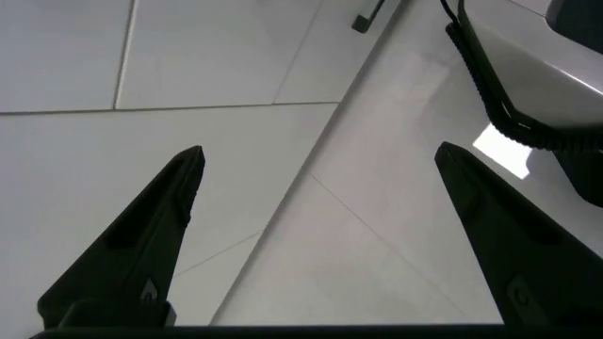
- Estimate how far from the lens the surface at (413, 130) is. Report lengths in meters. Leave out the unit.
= 0.614
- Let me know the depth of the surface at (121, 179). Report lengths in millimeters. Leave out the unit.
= 307
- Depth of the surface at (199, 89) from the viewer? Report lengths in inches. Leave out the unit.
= 11.8
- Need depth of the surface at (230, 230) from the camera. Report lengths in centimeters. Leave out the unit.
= 53.6
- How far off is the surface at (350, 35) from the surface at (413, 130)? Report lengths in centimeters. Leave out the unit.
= 28.1
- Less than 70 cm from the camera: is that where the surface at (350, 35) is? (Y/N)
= Y
